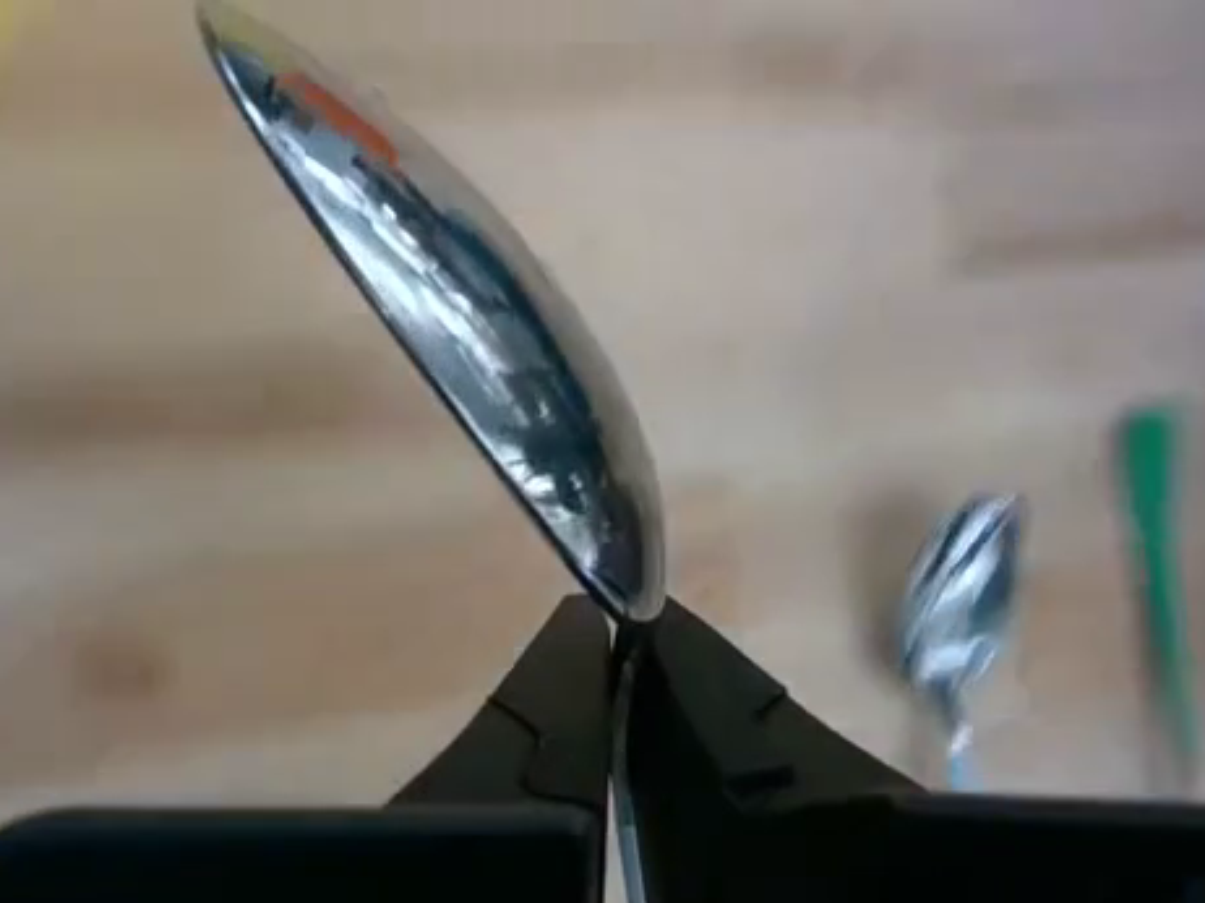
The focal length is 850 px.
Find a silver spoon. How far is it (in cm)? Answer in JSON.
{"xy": [963, 578], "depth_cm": 21.4}
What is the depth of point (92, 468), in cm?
17.4
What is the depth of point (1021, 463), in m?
0.237
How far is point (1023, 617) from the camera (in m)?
0.240
